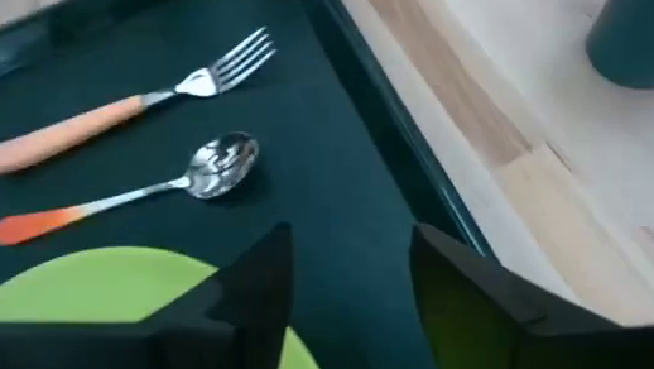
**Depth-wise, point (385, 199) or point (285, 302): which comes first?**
point (285, 302)

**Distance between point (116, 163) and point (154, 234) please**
5.7 cm

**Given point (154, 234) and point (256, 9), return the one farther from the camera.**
point (256, 9)

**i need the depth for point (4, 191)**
25.8 cm

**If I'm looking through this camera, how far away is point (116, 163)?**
25.8 cm

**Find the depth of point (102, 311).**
21.7 cm

